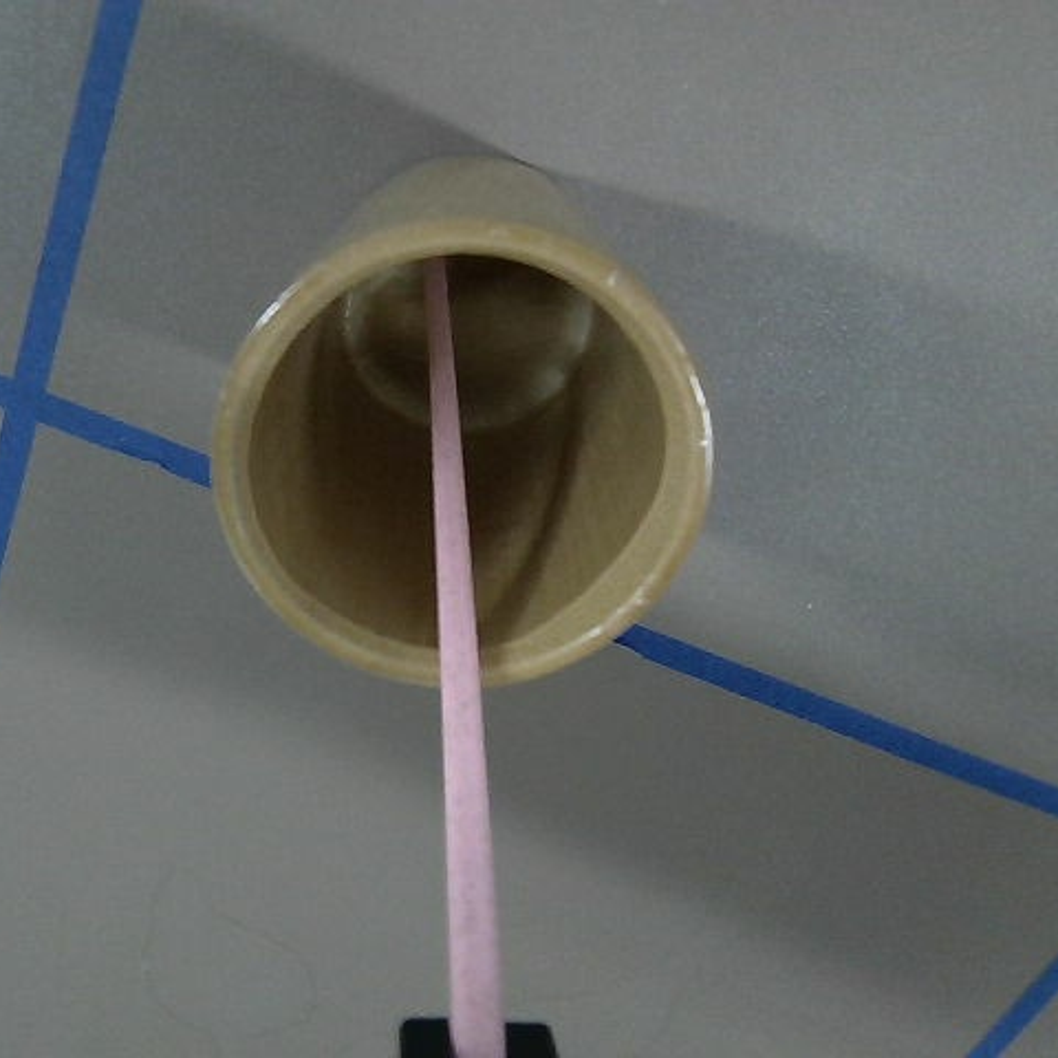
the tan cup physical width (meters) ... 0.082
the tan cup distance to camera (meters) ... 0.279
